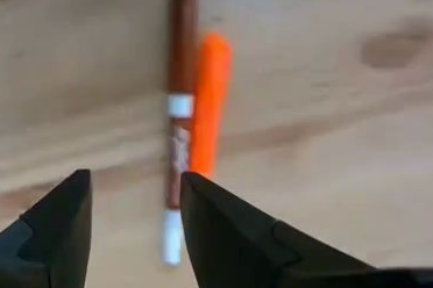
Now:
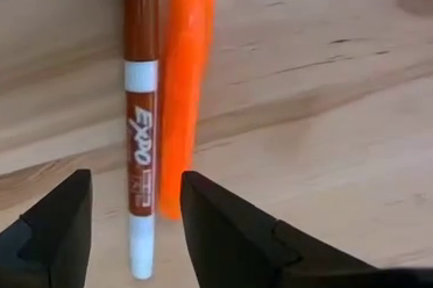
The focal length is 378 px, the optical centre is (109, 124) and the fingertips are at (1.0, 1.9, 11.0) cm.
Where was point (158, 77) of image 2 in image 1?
[193, 106]
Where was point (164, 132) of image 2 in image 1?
[194, 148]
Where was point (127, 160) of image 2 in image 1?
[167, 168]
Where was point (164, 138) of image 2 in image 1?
[194, 152]
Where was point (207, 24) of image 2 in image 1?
[226, 70]
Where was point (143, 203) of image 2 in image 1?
[176, 200]
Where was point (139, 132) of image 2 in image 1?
[179, 146]
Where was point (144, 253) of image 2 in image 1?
[174, 240]
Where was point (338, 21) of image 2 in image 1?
[318, 71]
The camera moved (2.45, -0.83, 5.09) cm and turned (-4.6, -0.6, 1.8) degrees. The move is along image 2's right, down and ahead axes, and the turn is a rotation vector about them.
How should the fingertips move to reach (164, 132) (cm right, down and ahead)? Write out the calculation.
In image 1: (194, 148)
Lens distortion: small
With the camera's turn undone = (194, 148) rotated by (4.6, 0.6, -1.8) degrees = (198, 115)
Shift in x = 198 − 164 = 34 px
Pixels from centre = 198 − 109 = 89 px
Depth = (focal length × move right − pixels from centre × move ahead) / shift = (378 × 2.45 − 89 × 5.09) / 34 = (926.1 − 453.01) / 34 = 473.09 / 34 = 13.9 cm
Right of the camera = (x − centre x) × depth / focal length = (164 − 109) × 13.9 / 378 = 2.0 cm
Down from the camera = (y − centre y) × depth / focal length = (132 − 124) × 13.9 / 378 = 0.3 cm
From the fingertips = (right, down, depth) − fingertips = (2.0, 0.3, 13.9) − (1.0, 1.9, 11.0) = (1.0, -1.6, 2.9) cm
Between the fingers? no
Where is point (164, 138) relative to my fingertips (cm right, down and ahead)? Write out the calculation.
In image 1: (194, 152)
Lens distortion: small
With the camera's turn undone = (194, 152) rotated by (4.6, 0.6, -1.8) degrees = (198, 119)
Shift in x = 198 − 164 = 34 px
Pixels from centre = 198 − 109 = 89 px
Depth = (focal length × move right − pixels from centre × move ahead) / shift = (378 × 2.45 − 89 × 5.09) / 34 = (926.1 − 453.01) / 34 = 473.09 / 34 = 13.9 cm
Right of the camera = (x − centre x) × depth / focal length = (164 − 109) × 13.9 / 378 = 2.0 cm
Down from the camera = (y − centre y) × depth / focal length = (138 − 124) × 13.9 / 378 = 0.5 cm
From the fingertips = (right, down, depth) − fingertips = (2.0, 0.5, 13.9) − (1.0, 1.9, 11.0) = (1.0, -1.4, 2.9) cm
Between the fingers? no
